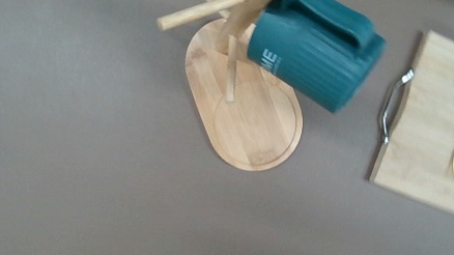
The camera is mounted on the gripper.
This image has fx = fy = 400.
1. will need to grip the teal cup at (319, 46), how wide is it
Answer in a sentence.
The teal cup at (319, 46) is approximately 10.0 cm in width.
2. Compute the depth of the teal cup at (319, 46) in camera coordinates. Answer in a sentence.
From the viewpoint of this photo, the teal cup at (319, 46) is 32.8 cm away.
